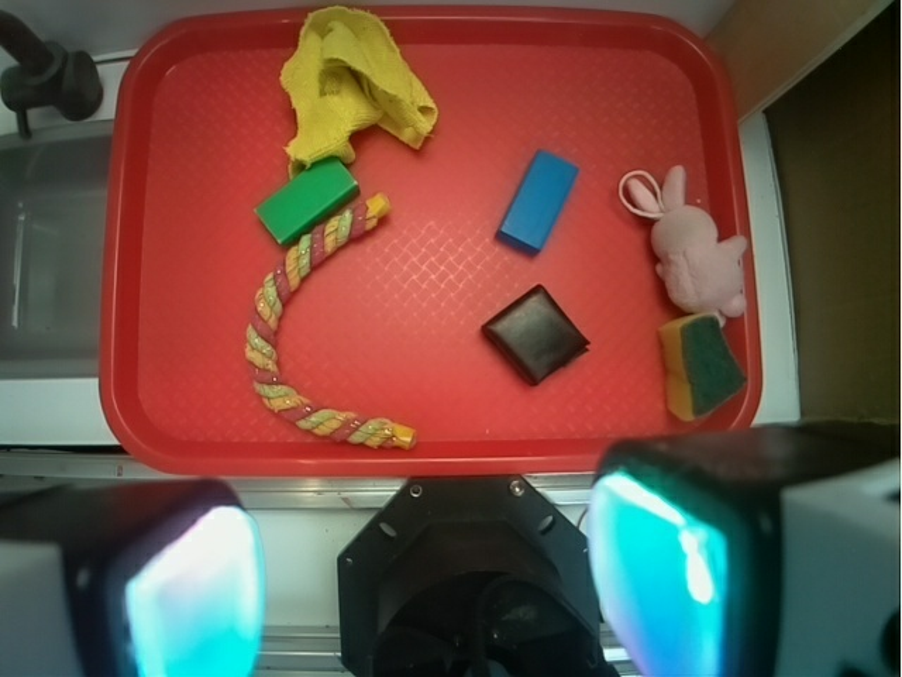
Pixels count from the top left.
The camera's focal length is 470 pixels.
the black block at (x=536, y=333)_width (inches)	1.7
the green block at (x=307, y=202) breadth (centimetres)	3.0
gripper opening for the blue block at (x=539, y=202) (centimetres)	2.9
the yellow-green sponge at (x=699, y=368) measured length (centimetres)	5.9
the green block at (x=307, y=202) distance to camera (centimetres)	27.7
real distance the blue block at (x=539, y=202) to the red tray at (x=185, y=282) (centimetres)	22.3
